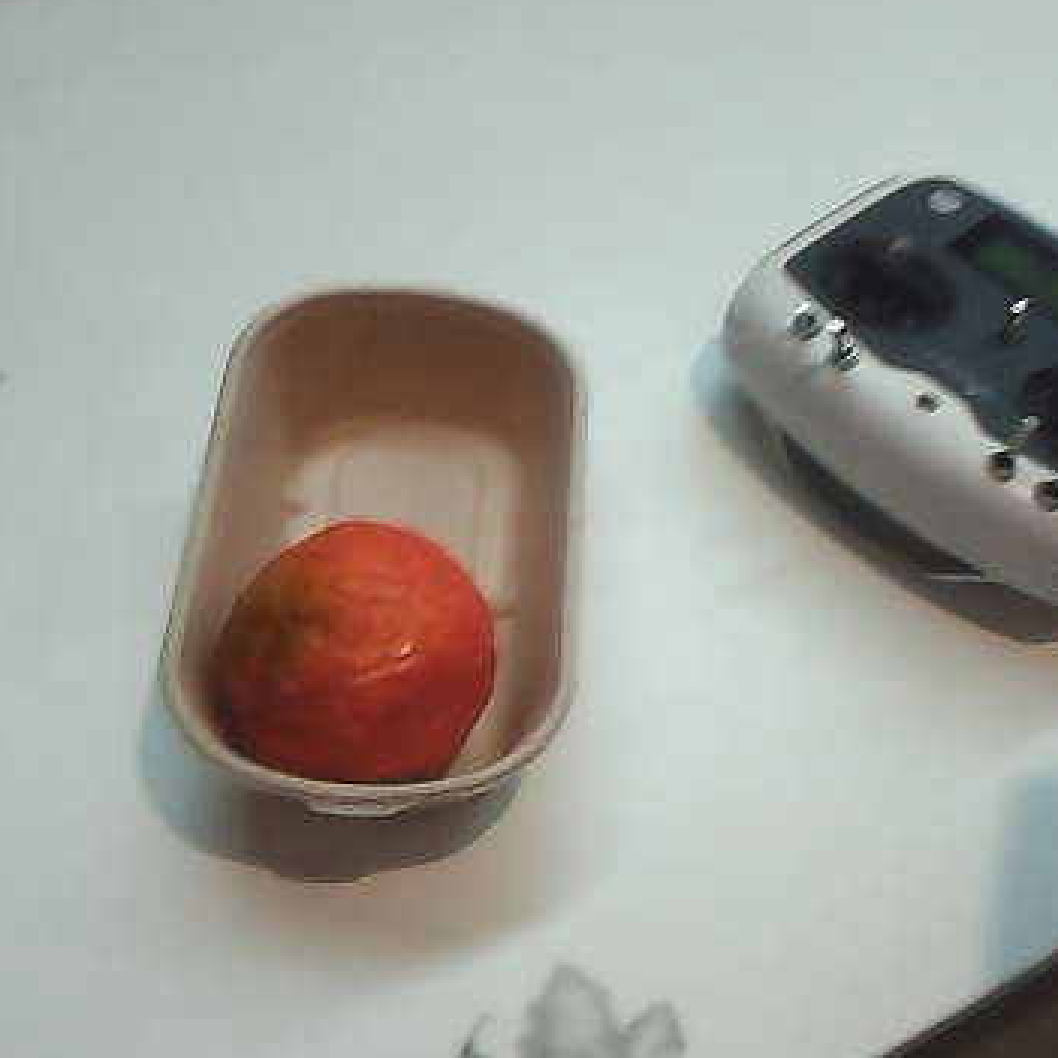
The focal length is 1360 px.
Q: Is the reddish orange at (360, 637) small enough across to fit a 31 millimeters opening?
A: no
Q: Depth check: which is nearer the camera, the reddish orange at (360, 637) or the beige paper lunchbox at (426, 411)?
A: the reddish orange
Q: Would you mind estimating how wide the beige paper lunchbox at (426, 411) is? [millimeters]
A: 112 millimeters
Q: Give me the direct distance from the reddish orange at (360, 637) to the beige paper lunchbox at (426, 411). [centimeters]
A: 14.7 centimeters
